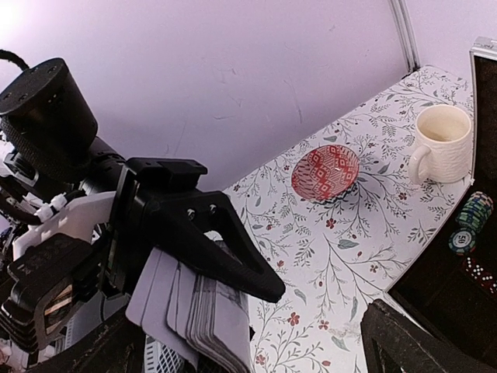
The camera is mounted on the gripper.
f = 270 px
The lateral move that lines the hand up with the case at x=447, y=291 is 23.7 cm to the right.
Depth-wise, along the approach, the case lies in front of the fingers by 9.9 cm.
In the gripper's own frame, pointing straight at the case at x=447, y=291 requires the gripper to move down.
